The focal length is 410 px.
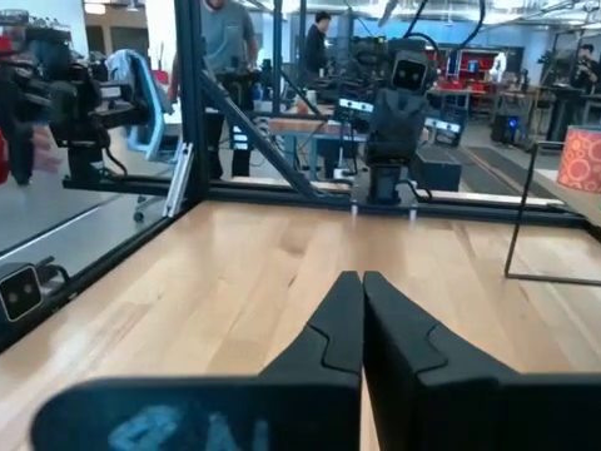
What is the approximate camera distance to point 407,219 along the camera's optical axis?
726 mm

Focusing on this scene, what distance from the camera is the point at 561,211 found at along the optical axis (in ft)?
2.44

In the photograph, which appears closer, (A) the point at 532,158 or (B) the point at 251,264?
(A) the point at 532,158

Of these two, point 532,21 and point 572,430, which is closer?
point 572,430

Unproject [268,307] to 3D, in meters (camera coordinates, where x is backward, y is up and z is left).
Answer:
(-0.451, -0.091, 0.035)

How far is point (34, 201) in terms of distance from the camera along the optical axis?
10.422ft

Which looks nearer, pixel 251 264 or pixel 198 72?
pixel 251 264

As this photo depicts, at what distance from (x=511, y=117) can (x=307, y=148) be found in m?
3.50

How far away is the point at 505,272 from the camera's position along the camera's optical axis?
52.9 cm

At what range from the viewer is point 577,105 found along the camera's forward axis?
14.292ft

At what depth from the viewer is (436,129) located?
1.881ft

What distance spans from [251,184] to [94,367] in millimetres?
536

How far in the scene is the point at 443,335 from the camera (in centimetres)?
6.8

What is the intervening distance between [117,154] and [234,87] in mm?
1461

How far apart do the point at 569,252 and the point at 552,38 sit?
15.870ft

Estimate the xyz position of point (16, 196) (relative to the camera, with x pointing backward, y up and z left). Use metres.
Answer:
(-3.308, 0.235, 2.250)

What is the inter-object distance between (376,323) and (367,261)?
48.8 centimetres

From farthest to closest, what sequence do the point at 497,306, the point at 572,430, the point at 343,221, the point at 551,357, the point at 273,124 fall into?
1. the point at 273,124
2. the point at 343,221
3. the point at 497,306
4. the point at 551,357
5. the point at 572,430

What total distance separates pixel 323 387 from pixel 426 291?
1.599ft

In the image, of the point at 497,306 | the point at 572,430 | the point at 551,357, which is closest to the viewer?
the point at 572,430

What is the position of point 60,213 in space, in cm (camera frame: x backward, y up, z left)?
(-291.3, 8.4, 168.2)

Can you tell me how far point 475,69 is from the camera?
4589mm

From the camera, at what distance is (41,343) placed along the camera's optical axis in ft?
1.28
